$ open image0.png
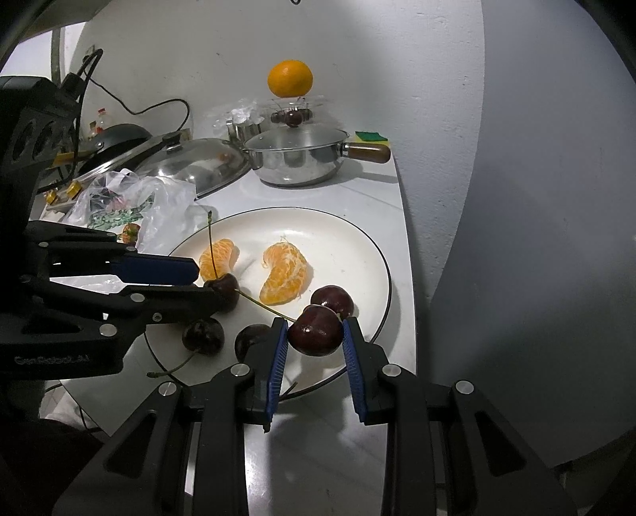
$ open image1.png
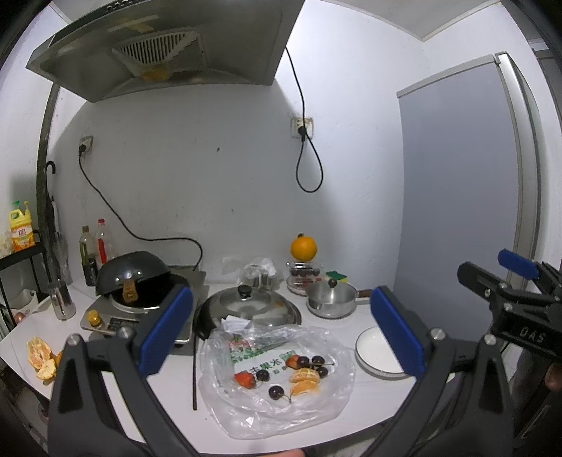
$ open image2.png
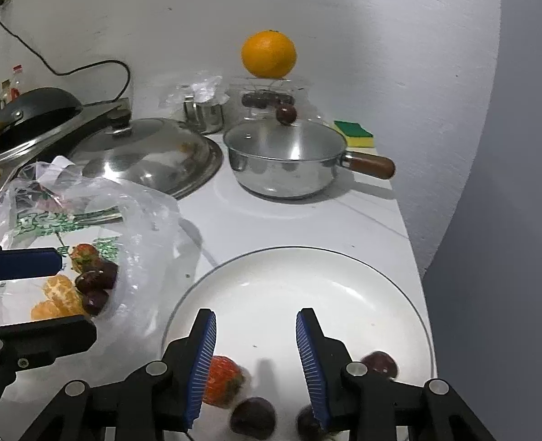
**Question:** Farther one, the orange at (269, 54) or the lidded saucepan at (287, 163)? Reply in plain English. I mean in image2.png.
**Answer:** Of the orange at (269, 54) and the lidded saucepan at (287, 163), the camera is farther from the orange.

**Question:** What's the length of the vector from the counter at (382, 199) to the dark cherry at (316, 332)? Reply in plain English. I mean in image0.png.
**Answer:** The counter at (382, 199) and the dark cherry at (316, 332) sit about 255 mm from each other.

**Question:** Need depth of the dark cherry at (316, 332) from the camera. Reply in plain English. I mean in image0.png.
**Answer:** The dark cherry at (316, 332) appears at a camera distance of 110 mm.

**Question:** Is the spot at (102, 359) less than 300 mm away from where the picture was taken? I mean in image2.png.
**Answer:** yes

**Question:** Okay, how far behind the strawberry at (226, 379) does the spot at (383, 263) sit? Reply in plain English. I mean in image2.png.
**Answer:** With the strawberry at (226, 379) set to zero depth, the spot at (383, 263) sits at 135 mm.

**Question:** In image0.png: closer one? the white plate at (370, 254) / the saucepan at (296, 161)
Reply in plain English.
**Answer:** Of the white plate at (370, 254) and the saucepan at (296, 161), the lower depth value goes to the white plate.

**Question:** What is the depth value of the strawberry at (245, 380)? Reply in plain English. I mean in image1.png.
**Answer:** Looking through the camera, the strawberry at (245, 380) is about 334 mm away.

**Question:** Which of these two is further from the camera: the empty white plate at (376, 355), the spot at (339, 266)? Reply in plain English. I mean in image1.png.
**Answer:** Of the empty white plate at (376, 355) and the spot at (339, 266), the one farther from the camera is the spot at (339, 266).

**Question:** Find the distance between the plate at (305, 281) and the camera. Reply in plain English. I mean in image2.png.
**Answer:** As far as I can tell, the plate at (305, 281) is 233 mm from the camera.

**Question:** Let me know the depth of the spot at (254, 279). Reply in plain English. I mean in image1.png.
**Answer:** As far as I can tell, the spot at (254, 279) is 764 mm from the camera.

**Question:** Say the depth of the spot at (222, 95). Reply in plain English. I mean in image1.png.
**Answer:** The estimated depth of the spot at (222, 95) from the camera is 734 mm.

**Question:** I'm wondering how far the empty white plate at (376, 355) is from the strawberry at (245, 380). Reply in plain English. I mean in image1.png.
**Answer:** The segment joining the strawberry at (245, 380) and the empty white plate at (376, 355) has a length of 302 mm.

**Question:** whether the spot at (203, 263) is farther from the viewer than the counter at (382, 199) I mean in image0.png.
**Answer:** no

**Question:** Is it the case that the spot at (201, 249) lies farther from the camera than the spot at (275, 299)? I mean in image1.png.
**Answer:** yes

